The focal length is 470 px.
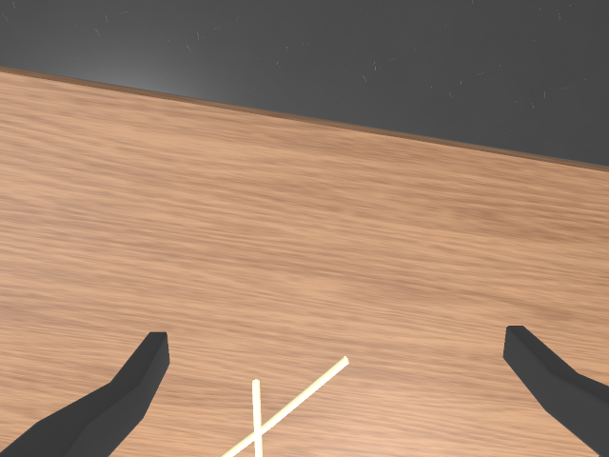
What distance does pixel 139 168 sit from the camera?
20.5cm

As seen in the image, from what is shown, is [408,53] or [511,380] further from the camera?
[408,53]

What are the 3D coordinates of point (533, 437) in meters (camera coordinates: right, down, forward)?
(0.120, 0.109, 0.244)

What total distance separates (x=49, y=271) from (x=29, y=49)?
28.98 inches

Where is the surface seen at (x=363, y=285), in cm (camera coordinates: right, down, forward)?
(2.8, 2.7, 22.0)

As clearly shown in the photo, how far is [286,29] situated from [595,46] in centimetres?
52.7

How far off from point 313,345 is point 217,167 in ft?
0.319

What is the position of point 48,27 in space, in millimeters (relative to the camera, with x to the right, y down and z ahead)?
(-427, -335, 774)

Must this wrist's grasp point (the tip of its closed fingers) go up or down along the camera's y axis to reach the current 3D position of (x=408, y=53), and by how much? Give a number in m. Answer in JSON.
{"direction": "up", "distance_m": 0.330}

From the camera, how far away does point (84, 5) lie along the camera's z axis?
76.7cm

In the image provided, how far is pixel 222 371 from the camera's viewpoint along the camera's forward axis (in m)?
0.231

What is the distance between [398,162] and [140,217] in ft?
0.388

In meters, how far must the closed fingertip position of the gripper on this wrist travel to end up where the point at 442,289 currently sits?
0.110

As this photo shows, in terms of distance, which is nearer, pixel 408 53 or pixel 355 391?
pixel 355 391

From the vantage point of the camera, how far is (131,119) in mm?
199

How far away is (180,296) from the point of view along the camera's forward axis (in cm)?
22.1

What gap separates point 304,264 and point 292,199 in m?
0.031

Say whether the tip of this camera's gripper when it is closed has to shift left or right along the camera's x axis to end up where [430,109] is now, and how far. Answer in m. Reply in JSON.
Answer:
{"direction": "right", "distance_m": 0.213}

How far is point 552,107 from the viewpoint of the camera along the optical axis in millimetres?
820

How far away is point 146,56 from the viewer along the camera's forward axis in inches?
31.05

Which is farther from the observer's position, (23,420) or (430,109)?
(430,109)

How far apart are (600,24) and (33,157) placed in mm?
906

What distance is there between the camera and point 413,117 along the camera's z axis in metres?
0.821

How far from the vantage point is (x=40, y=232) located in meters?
0.212

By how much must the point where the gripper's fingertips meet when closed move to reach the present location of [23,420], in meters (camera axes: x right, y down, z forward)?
(-0.152, 0.065, 0.109)
